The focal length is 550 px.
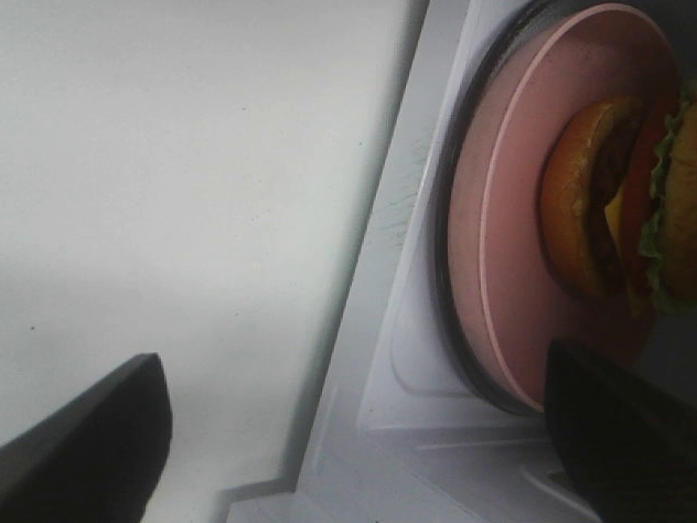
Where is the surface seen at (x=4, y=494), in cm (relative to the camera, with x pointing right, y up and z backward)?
(-4.1, -2.8, -6.7)

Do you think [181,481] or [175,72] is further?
[181,481]

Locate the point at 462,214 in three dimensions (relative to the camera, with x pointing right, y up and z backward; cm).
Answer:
(4.7, 1.9, -22.5)

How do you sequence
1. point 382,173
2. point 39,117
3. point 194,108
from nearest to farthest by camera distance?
point 39,117 < point 194,108 < point 382,173

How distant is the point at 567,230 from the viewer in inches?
10.64

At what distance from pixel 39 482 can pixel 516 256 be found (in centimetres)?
24.7

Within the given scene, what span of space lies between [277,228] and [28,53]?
118mm

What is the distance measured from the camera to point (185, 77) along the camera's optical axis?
22.1 centimetres

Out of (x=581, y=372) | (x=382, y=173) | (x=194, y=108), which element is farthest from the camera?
(x=382, y=173)

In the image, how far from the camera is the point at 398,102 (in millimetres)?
290

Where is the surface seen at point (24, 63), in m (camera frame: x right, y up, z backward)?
(-0.110, 0.068, -0.188)

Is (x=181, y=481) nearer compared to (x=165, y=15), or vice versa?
(x=165, y=15)

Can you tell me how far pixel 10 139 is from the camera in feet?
0.62

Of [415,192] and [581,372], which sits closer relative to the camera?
[581,372]

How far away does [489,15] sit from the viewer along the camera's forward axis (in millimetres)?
253

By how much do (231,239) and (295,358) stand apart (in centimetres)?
7.1

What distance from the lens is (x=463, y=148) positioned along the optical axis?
0.763 feet

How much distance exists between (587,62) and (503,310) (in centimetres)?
13.7

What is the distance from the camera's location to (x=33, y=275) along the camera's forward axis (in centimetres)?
20.1

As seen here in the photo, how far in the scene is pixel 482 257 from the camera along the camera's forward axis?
0.22 meters

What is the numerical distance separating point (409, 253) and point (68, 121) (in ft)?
0.48

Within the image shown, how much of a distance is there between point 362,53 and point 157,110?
10.7cm

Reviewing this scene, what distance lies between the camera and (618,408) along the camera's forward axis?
96 millimetres
